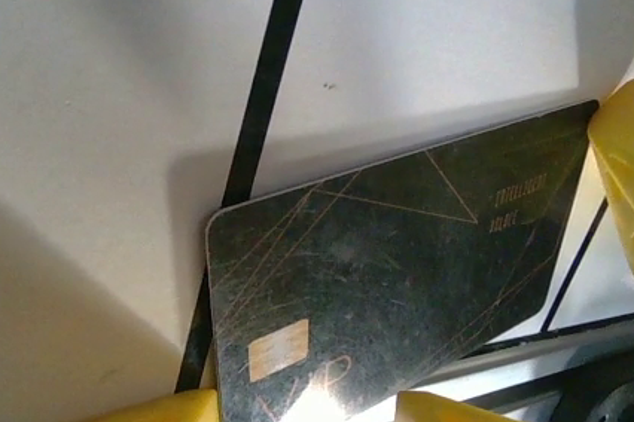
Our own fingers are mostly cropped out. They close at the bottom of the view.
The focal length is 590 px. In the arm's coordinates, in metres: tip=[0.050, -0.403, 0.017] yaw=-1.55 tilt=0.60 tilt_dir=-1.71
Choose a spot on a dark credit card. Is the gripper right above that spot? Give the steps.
Dark credit card: at (398, 277)
Going straight down, the gripper lands at: (281, 389)
Gap right in the image ≈ 0.024 m
Gap up in the image ≈ 0.013 m
Image right, in the arm's axes = (cos(yaw), sin(yaw)) = (cos(-1.55), sin(-1.55)) = (0.021, -1.000)
Image up, in the arm's axes = (-sin(yaw), cos(yaw)) = (1.000, 0.021)
Move = gap right × image right + gap up × image up = 0.024 × (0.021, -1.000) + 0.013 × (1.000, 0.021) = (0.014, -0.024) m
Goal = tip + move = (0.050, -0.403) + (0.014, -0.024) = (0.064, -0.427) m
Distance to move = √(0.014² + (-0.024)²) = 0.028 m
Lined up (within 0.02 m)? 0.028 ≥ 0.02, so no
